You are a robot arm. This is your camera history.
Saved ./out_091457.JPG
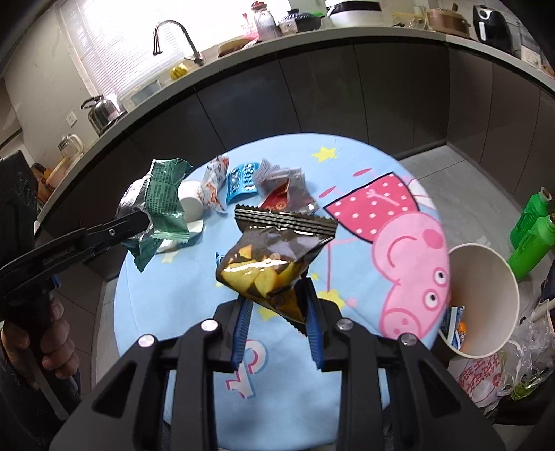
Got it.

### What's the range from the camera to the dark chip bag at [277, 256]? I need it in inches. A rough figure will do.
4

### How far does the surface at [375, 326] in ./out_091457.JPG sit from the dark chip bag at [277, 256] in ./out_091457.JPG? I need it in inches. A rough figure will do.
6

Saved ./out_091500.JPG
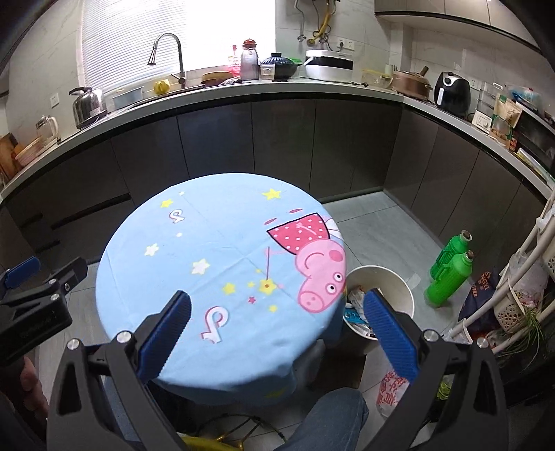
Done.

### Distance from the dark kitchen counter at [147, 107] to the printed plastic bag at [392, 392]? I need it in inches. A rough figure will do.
59

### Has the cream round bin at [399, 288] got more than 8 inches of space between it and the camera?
yes

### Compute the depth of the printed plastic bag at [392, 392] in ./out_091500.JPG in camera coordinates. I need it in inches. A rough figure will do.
21

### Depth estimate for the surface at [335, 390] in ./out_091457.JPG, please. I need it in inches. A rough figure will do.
6

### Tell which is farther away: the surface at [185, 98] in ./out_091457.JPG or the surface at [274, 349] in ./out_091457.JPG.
surface at [185, 98] in ./out_091457.JPG

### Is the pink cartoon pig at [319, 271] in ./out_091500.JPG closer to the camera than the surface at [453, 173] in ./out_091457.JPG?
yes

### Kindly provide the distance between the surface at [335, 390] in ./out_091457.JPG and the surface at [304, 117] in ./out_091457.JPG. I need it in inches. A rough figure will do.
36

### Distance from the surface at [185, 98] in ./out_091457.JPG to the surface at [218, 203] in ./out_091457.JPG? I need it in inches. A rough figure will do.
24

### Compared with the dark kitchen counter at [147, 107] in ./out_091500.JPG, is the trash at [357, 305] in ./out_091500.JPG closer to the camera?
yes

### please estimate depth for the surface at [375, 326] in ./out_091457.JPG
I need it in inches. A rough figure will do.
7

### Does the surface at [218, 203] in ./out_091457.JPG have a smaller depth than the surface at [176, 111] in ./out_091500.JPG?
yes

